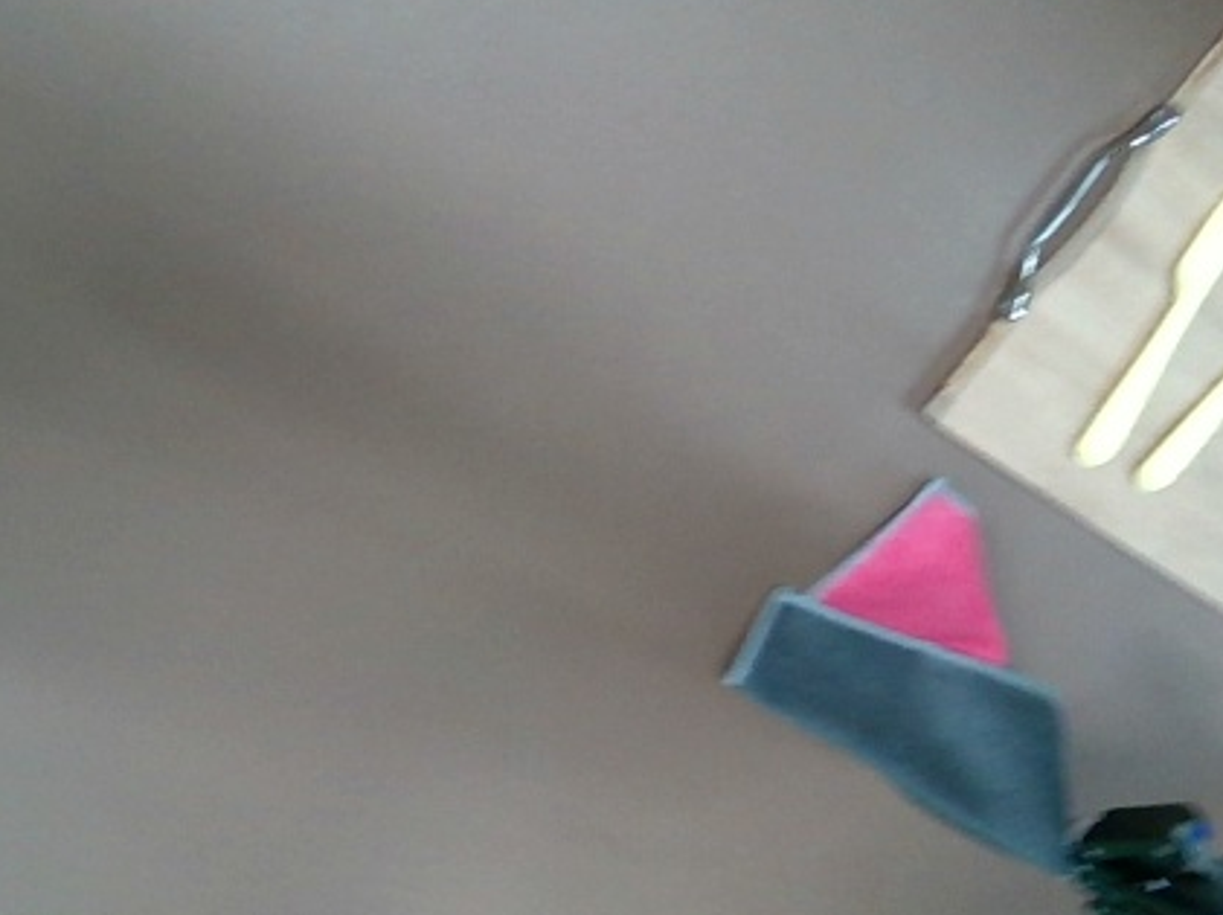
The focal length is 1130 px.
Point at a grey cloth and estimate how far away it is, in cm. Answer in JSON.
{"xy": [963, 733], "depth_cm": 67.5}
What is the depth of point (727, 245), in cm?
51.6
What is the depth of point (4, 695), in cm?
57.1
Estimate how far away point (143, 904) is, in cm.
66.0
